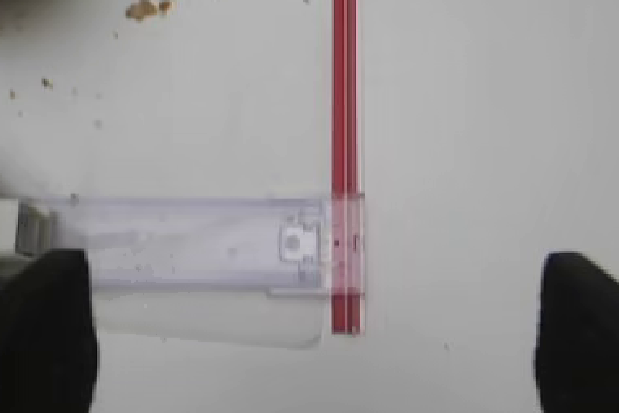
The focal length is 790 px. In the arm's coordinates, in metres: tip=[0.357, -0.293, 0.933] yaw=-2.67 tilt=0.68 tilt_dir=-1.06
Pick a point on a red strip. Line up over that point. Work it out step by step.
Red strip: at (347, 300)
Spot straight below the gripper: (328, 326)
Gap right in the image: about 0.007 m
Gap up in the image: about 0.010 m
Image right, in the arm's axes = (cos(yaw), sin(yaw)) = (cos(-2.67), sin(-2.67)) = (-0.891, -0.454)
Image up, in the arm's axes = (-sin(yaw), cos(yaw)) = (0.454, -0.891)
Move = gap right * image right + gap up * image up = 0.007 * (-0.891, -0.454) + 0.010 * (0.454, -0.891) = (-0.002, -0.012) m
Target = tip + move = (0.357, -0.293) + (-0.002, -0.012) = (0.355, -0.305) m
Length of the move = sqrt((-0.002)^2 + (-0.012)^2) = 0.012 m
Lined up to begin with (within 0.02 m)? 0.012 < 0.02, so yes
